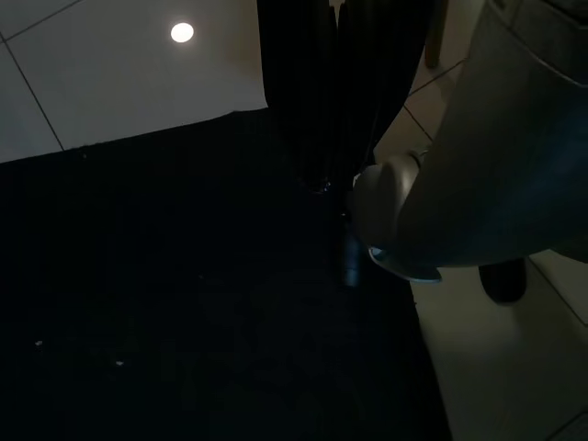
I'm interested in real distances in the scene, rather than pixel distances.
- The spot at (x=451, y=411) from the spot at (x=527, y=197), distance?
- About 52.1 cm
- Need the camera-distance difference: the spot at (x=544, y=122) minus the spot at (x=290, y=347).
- About -45.8 cm
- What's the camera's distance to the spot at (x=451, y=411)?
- About 56.8 cm
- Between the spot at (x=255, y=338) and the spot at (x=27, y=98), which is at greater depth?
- The spot at (x=27, y=98)
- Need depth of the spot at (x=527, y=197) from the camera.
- About 16.8 cm
